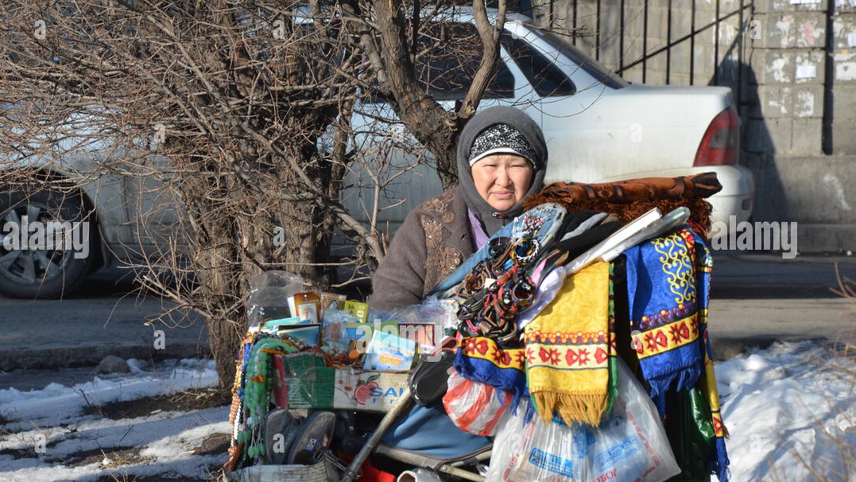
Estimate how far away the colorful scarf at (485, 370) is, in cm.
740.2
